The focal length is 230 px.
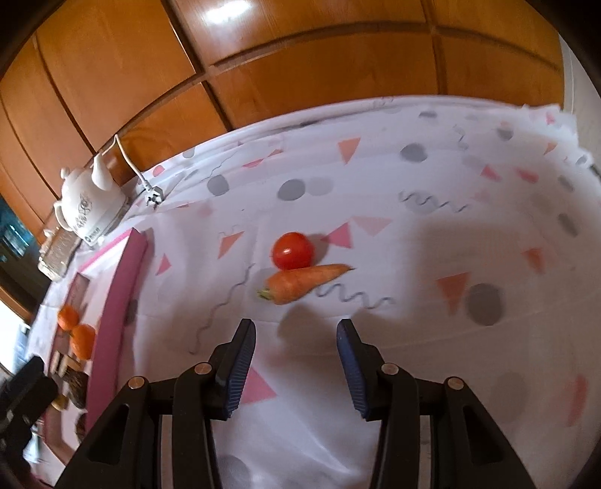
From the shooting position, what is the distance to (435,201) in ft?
0.546

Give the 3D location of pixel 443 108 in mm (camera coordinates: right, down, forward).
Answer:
(228, -235, 240)

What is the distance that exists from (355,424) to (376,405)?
48 mm

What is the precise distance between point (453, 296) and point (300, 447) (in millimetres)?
125

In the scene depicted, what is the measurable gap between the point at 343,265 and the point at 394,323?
0.053 m

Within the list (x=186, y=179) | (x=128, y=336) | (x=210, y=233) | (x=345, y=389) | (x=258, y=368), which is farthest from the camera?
(x=186, y=179)

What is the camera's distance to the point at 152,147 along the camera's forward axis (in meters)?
0.377

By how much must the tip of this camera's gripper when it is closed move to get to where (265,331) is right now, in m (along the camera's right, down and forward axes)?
(-0.020, 0.008, 0.014)

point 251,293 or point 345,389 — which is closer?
point 345,389

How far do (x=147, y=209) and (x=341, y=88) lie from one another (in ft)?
1.243

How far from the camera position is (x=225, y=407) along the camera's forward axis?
2.52 inches

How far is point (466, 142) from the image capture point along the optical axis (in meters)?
0.176

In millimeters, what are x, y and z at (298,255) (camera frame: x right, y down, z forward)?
(2, -5, 155)

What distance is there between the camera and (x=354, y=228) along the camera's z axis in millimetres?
177

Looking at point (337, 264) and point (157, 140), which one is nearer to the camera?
point (337, 264)

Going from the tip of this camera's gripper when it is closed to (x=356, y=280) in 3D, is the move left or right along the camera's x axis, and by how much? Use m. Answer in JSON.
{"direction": "right", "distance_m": 0.039}

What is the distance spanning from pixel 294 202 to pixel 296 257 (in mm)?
83

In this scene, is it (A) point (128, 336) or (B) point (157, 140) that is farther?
(B) point (157, 140)

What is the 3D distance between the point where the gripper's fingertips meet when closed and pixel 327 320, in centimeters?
2.0

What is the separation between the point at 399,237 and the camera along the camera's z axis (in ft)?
0.517

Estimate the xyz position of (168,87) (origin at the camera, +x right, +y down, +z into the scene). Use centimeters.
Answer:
(-22.6, -31.2, 27.6)

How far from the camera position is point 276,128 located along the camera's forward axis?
32.8 cm

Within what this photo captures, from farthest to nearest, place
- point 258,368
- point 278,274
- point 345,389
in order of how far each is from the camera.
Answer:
point 278,274 > point 258,368 > point 345,389

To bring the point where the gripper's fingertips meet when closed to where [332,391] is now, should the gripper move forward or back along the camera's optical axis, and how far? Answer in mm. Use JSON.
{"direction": "back", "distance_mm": 20}

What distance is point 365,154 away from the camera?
21.5cm

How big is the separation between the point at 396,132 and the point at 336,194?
0.103 meters

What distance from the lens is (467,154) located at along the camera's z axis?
0.179 m
